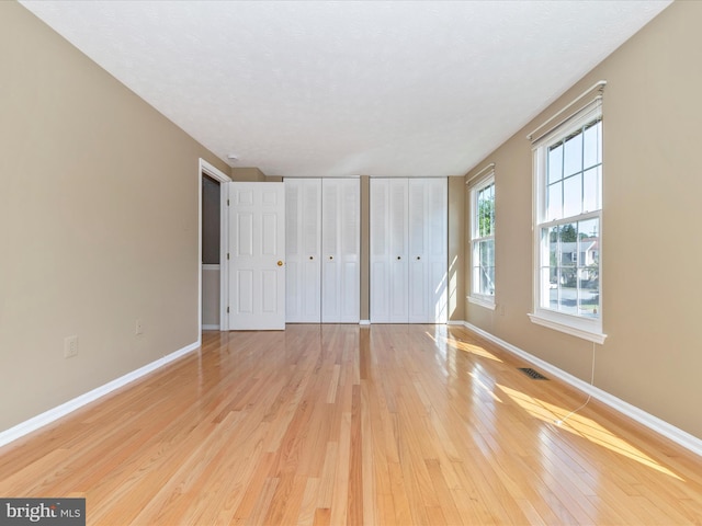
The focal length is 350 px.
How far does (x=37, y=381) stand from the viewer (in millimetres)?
2010

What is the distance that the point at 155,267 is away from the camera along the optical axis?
3174 mm

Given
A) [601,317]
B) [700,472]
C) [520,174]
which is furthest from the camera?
[520,174]

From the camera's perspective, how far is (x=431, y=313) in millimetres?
5570

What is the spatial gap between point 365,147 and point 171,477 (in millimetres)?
3664

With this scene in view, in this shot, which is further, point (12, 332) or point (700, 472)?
point (12, 332)

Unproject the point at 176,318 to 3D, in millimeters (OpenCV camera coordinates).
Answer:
(-1771, 561, 3543)

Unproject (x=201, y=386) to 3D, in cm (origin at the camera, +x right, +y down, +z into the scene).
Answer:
(-115, 95, 268)

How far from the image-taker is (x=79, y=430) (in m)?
1.96

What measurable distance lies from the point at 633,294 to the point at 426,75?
2.01m

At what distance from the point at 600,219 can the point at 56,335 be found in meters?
3.64

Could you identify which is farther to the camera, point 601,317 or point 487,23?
point 601,317

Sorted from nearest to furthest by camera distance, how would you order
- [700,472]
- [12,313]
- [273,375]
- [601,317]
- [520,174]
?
1. [700,472]
2. [12,313]
3. [601,317]
4. [273,375]
5. [520,174]

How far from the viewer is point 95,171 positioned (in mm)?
2439

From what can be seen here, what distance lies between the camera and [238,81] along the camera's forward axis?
105 inches

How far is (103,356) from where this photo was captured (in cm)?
253

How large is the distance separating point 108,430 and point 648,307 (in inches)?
125

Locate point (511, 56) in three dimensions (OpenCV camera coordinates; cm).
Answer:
(108, -139, 235)

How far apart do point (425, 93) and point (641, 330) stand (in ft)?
7.35

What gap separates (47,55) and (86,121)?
0.40 m

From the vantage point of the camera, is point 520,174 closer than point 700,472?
No

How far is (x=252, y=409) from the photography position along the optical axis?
2.24 m

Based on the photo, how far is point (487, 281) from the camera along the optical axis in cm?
476
